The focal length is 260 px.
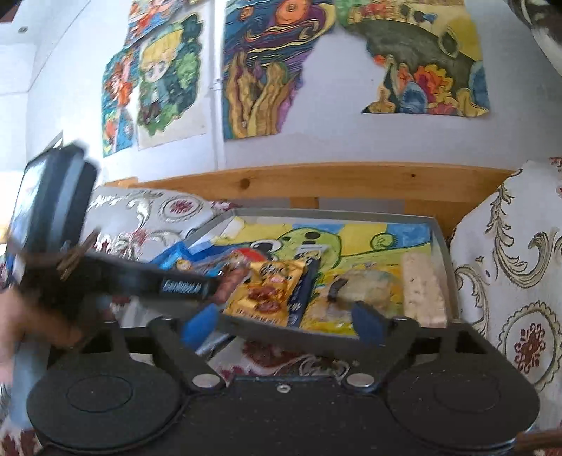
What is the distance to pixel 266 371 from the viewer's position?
197 millimetres

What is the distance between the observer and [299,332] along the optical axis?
193 millimetres

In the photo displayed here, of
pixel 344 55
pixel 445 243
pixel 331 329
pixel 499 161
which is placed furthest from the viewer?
pixel 344 55

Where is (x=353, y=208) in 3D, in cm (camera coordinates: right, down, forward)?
(10.9, -5.3, 40.3)

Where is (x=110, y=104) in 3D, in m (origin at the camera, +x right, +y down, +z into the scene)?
(-0.594, -0.467, 0.656)

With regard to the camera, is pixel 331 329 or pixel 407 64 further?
pixel 407 64

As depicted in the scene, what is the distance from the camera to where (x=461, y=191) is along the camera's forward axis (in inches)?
12.57

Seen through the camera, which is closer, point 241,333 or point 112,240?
point 241,333

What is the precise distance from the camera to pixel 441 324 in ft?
0.53

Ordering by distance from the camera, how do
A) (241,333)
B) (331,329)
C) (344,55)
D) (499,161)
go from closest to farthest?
(331,329), (241,333), (499,161), (344,55)

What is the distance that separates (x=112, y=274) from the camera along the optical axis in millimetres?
128

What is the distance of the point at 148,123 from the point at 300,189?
501 millimetres

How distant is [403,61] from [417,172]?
0.707 ft

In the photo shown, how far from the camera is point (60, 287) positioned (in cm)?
10.6

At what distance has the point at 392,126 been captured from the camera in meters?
0.40

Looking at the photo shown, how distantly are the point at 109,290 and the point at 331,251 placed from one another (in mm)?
290

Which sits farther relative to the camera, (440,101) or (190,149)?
(190,149)

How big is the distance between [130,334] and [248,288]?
0.19 m

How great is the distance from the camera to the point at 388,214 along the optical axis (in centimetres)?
37.8

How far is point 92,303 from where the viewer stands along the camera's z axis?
12.3 cm

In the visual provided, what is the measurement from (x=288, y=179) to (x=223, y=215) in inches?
5.26

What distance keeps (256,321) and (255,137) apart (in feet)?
1.33

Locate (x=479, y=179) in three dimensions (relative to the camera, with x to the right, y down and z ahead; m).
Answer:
(0.288, -0.092, 0.301)
